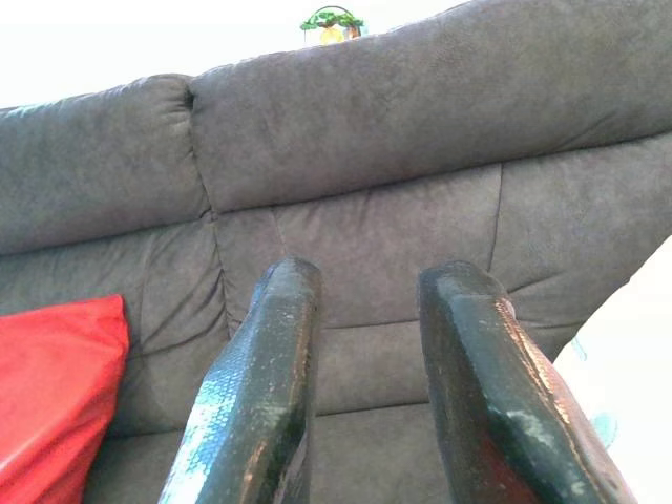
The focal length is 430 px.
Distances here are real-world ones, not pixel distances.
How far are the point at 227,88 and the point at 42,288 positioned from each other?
41.9 centimetres

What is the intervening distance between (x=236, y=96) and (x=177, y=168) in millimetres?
135

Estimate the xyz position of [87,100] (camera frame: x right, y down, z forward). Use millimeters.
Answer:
(-353, -207, 596)

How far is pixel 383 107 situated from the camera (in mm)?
524

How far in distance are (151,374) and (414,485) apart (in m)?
0.414

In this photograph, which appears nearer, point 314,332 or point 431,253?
point 314,332

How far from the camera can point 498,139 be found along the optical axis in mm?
537

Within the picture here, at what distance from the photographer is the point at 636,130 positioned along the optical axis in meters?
0.534

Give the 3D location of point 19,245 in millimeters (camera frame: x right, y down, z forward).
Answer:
(-489, -4, 649)

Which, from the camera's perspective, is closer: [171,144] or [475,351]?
[475,351]

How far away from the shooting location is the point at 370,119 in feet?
1.740

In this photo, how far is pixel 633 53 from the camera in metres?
0.497

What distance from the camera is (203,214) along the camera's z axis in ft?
2.093

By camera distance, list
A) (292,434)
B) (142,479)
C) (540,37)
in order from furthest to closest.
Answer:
(142,479) > (540,37) > (292,434)

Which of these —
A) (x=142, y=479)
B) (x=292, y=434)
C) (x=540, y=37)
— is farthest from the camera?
(x=142, y=479)

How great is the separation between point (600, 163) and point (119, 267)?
2.268ft

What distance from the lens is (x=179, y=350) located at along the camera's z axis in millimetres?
644

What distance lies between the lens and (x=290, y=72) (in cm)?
54.2

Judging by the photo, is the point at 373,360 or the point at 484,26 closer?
the point at 484,26

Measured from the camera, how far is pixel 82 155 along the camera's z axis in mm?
591

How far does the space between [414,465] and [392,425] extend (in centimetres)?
7.2

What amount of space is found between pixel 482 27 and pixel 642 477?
1.536 feet

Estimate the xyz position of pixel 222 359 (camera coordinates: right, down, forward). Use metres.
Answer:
(-0.018, 0.017, 0.064)
